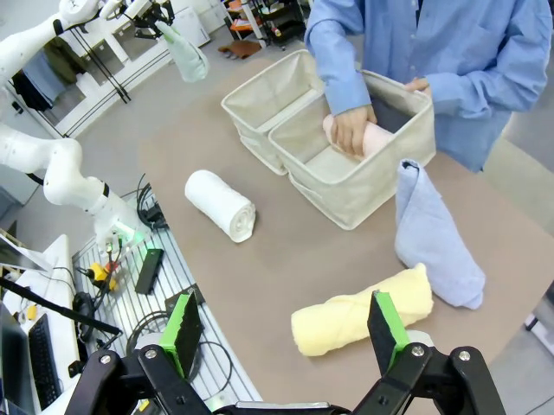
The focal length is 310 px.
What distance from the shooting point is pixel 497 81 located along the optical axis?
18.31 inches

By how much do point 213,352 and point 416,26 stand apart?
87.0 cm

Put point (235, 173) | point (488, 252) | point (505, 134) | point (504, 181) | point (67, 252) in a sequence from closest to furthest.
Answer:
1. point (488, 252)
2. point (235, 173)
3. point (67, 252)
4. point (504, 181)
5. point (505, 134)

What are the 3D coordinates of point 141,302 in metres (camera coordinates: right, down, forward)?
(-0.411, 0.265, 0.861)

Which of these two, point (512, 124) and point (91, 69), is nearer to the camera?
point (512, 124)

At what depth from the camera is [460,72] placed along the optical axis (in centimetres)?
52.3

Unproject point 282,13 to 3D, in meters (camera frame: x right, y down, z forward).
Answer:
(0.048, -1.977, 2.649)

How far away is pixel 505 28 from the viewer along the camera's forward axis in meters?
0.41

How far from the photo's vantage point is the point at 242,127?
717mm

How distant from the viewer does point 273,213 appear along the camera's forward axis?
2.250 feet

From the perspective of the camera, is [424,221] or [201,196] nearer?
[424,221]

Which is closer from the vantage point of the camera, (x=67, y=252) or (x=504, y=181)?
(x=67, y=252)

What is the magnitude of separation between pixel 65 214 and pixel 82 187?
248.6 centimetres

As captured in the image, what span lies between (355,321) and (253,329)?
0.692ft

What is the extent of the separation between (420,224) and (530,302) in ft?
0.86

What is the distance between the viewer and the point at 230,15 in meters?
3.08

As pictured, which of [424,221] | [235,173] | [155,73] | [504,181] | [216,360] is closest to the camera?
[424,221]

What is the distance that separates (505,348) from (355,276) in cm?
101.7

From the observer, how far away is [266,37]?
2984mm

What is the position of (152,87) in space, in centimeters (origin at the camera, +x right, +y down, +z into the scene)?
(-153.3, -155.3, 342.9)

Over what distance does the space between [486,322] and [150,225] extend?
0.98 meters

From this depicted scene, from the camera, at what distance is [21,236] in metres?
2.96

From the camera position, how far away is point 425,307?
1.341 feet
